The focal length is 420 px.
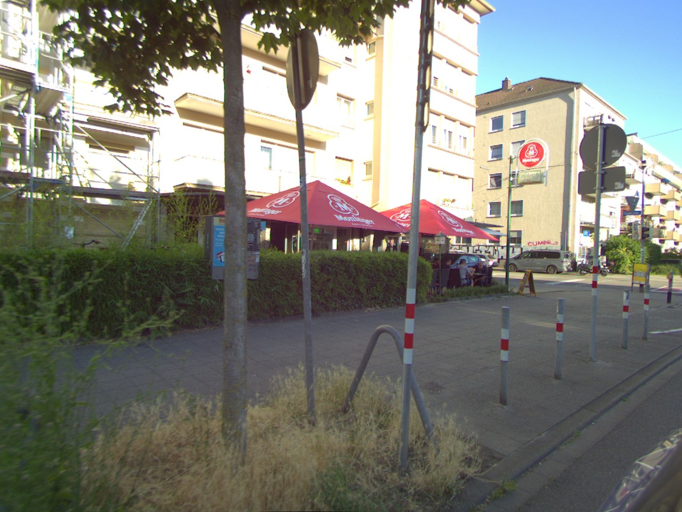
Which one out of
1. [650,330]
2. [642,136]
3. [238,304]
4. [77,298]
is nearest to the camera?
[77,298]

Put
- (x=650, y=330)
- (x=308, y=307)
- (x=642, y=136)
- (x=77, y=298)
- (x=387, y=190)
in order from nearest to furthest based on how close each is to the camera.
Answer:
1. (x=77, y=298)
2. (x=308, y=307)
3. (x=650, y=330)
4. (x=387, y=190)
5. (x=642, y=136)

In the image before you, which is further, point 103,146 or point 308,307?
point 103,146

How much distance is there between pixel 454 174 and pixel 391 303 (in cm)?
1467

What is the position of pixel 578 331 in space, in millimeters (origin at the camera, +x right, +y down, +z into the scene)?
(4395, 1343, 8258)

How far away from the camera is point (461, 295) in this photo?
1229 cm

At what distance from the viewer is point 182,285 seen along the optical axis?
6443 mm

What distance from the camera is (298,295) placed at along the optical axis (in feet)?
26.3

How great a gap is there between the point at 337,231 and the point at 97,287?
1583 cm

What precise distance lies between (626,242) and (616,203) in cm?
1070

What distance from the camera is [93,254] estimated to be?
561 cm

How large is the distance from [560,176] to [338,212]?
35.5 metres

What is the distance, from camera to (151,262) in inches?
244

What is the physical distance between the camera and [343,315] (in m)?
8.60

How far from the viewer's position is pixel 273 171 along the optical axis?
1519cm

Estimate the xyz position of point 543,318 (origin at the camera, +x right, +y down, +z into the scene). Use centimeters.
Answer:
(437, 131, 957)

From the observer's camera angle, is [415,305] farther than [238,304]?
Yes

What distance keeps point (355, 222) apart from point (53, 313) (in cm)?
650

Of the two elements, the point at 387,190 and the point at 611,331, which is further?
the point at 387,190

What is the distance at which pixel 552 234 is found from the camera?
39.6 metres

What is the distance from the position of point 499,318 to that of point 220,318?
5900 millimetres

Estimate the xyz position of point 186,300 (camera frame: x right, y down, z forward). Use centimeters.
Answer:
(-238, 65, 633)

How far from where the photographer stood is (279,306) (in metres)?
7.77
